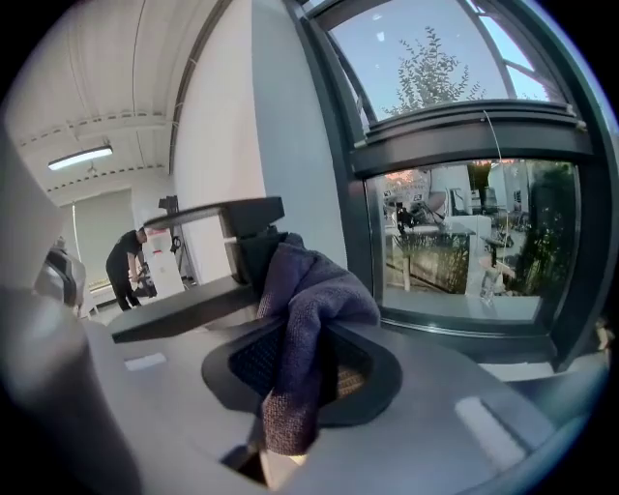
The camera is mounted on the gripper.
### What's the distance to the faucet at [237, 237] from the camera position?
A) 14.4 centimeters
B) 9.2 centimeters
B

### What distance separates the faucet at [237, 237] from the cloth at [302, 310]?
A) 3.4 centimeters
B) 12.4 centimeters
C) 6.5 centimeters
C

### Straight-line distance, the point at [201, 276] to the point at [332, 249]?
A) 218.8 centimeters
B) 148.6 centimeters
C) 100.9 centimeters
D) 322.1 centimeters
B

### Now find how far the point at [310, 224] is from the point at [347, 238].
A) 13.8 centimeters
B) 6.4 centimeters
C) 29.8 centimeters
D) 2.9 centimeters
A

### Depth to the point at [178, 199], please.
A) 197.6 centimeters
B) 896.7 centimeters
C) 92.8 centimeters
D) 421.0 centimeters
A

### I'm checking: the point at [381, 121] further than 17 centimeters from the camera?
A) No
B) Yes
B

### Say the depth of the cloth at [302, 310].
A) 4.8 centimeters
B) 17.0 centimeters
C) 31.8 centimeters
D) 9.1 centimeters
D

